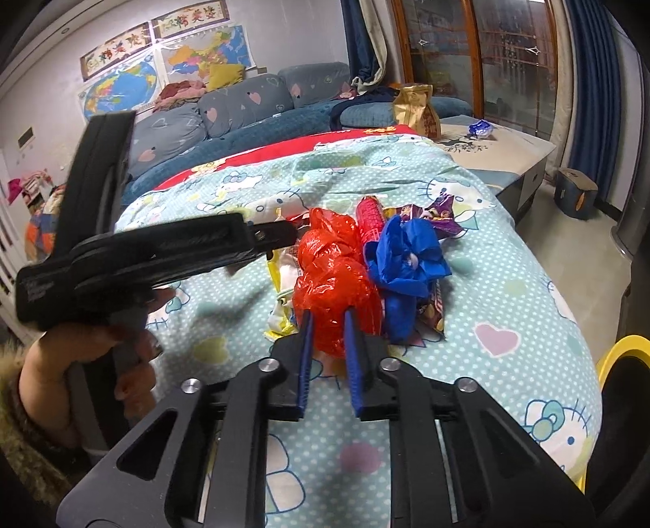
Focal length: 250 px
Operator: Any idea how far point (462, 127) is from the blue sofa at pixel (244, 114) (mm)? No need to be exact. Say it as you would aloud.
Robot: two thousand six millimetres
Operator: depth of the blue sofa at pixel (244, 114)
Give it in mm. No need to be exact. Say it as you would aloud.
Robot: two thousand one hundred seven millimetres
Operator: Checking: how far is the purple foil wrapper at pixel (439, 215) from my camera right now (mm)? No need to be exact. Say it as you would aloud.
Robot: one hundred ninety-eight millimetres
Operator: Quick one: depth of the low tabletop at pixel (508, 150) (mm)? No need to be exact. Say it as you would aloud.
Robot: seven hundred sixty-three millimetres
Operator: Is the camera closer to the crumpled blue bag at pixel (406, 260) than to point (232, 228)?
Robot: nope
Operator: Distance of the gold paper bag at pixel (419, 110) relative to the purple foil wrapper at pixel (439, 215) (mm)? No need to be exact. Say it as you would aloud.
Robot: eight hundred fifty-one millimetres
Operator: What's the z-distance of the gold paper bag at pixel (419, 110) from the camera (mm)? No need to be exact. Say it as you would aloud.
Robot: eight hundred millimetres
